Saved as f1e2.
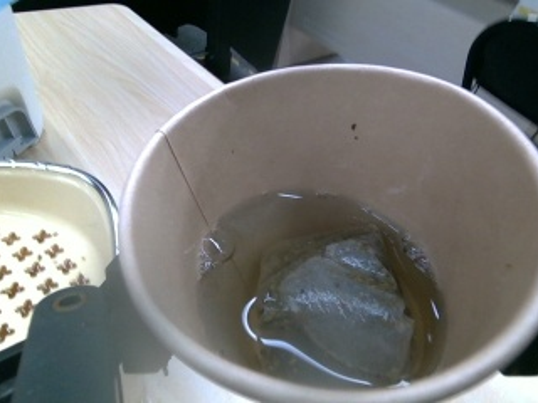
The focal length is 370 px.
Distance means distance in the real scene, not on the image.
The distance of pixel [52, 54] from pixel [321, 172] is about 0.497 m.
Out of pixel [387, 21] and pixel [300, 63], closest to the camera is pixel [387, 21].
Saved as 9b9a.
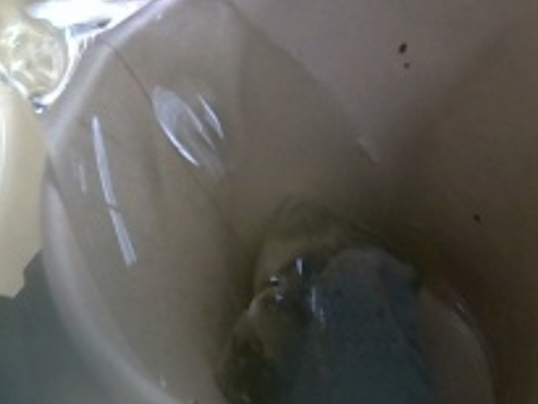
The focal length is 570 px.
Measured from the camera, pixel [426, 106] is 0.129 m away.
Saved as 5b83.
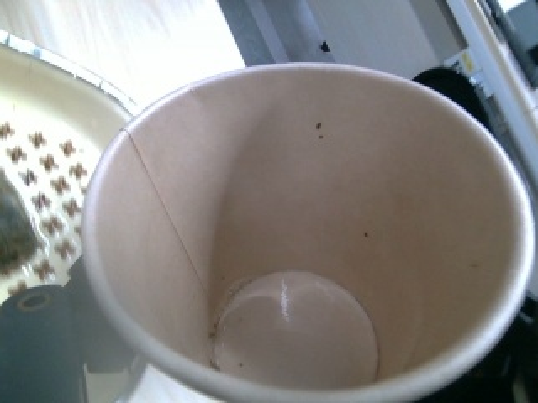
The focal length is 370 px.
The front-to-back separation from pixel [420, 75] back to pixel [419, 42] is 0.530 m.
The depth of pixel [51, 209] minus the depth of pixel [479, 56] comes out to -1.129 m.
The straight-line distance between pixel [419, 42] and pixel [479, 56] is 0.203 m.
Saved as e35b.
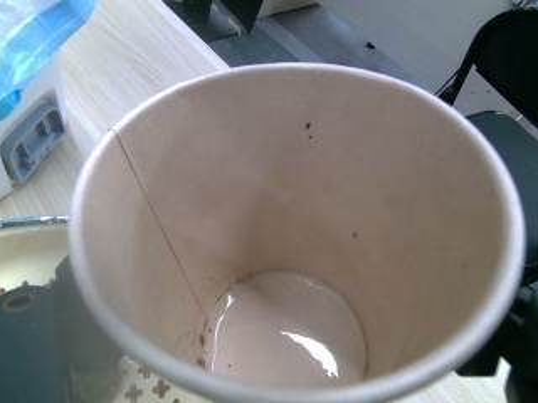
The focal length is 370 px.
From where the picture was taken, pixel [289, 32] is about 1.849 m away.
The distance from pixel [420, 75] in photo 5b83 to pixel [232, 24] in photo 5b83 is 1.019 m.
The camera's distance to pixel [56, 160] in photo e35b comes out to 0.331 m.
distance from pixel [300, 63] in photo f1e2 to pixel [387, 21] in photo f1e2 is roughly 0.673 m
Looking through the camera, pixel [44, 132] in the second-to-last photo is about 0.156 m away.
